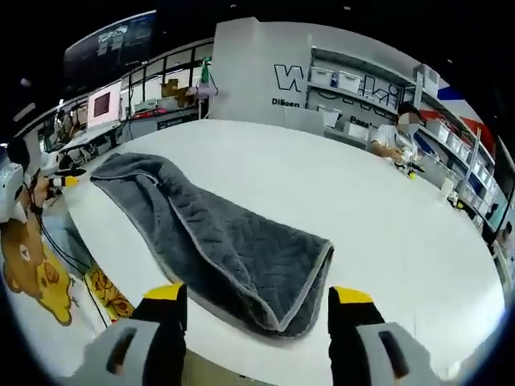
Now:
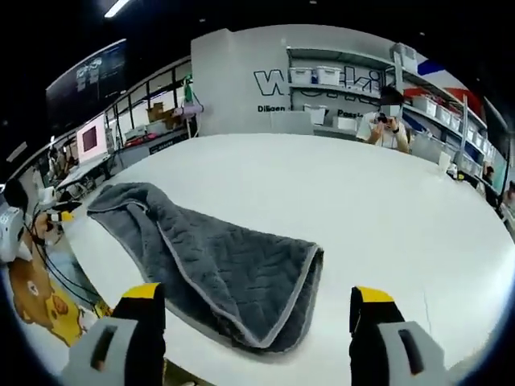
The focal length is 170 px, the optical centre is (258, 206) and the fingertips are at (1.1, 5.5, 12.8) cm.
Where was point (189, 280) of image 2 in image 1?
[209, 260]
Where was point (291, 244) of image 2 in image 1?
[307, 238]
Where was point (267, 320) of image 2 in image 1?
[282, 306]
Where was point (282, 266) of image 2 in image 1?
[297, 258]
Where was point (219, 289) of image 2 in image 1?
[240, 272]
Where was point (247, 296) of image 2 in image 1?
[264, 281]
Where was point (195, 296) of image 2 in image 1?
[217, 277]
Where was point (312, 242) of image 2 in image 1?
[326, 239]
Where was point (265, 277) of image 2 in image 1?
[281, 266]
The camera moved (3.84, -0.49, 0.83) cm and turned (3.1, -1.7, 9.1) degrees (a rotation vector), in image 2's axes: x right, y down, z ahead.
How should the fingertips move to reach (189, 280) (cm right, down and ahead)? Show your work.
Same point in image 1: (209, 260)
Lens distortion: too large to triangulate
Depth by eye: about 15.7 cm
Right of the camera: about -7.3 cm
Down from the camera: about 7.8 cm
From the fingertips = (right, down, depth) - fingertips = (-7.3, 7.8, 15.7) - (1.1, 5.5, 12.8) = (-8.4, 2.3, 2.9) cm
If I closed now, would that point be between the fingertips? no
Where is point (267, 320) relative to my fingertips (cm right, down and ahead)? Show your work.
Same point in image 1: (282, 306)
Lens distortion: too large to triangulate
Depth by eye: about 14.4 cm
Right of the camera: about 0.9 cm
Down from the camera: about 11.5 cm
From the fingertips = (right, down, depth) - fingertips = (0.9, 11.5, 14.4) - (1.1, 5.5, 12.8) = (-0.2, 6.0, 1.6) cm
If I closed now, would that point be between the fingertips? no
